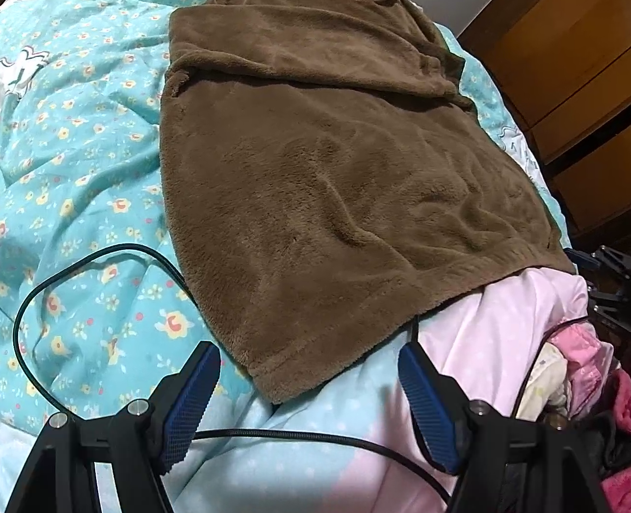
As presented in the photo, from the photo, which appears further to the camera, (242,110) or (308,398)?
(242,110)

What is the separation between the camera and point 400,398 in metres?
0.14

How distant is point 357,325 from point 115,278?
0.495 feet

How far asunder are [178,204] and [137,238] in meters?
0.04

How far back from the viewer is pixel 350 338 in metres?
0.16

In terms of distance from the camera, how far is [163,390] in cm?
7.6

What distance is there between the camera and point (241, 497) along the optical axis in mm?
109

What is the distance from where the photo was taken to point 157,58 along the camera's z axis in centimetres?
27.4

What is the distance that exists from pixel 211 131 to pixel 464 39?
11.356 feet

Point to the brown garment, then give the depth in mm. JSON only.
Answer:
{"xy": [328, 167], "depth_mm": 224}

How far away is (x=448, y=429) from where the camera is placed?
0.219 ft

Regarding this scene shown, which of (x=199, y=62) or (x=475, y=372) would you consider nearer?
(x=475, y=372)

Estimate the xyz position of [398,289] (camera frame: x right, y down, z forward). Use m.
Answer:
(0.051, 0.020, 0.178)

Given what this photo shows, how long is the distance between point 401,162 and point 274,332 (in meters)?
0.17

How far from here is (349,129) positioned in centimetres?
25.2

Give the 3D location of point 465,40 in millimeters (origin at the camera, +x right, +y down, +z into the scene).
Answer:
(1596, -2291, 2265)

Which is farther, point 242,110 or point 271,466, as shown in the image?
point 242,110

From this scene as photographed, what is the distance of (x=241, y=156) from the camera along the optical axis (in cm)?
21.9
